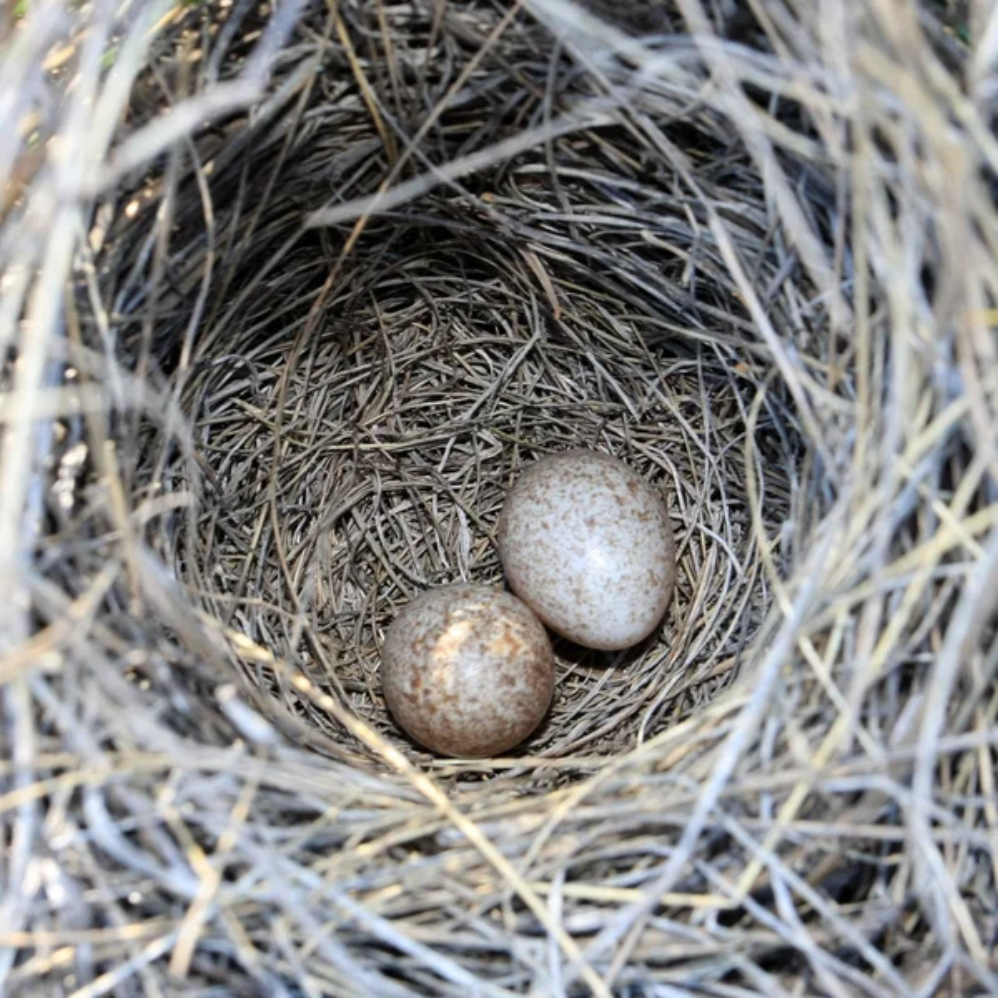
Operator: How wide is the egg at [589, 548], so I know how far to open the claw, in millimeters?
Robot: about 16 millimeters
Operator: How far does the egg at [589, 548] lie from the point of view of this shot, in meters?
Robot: about 0.152 meters
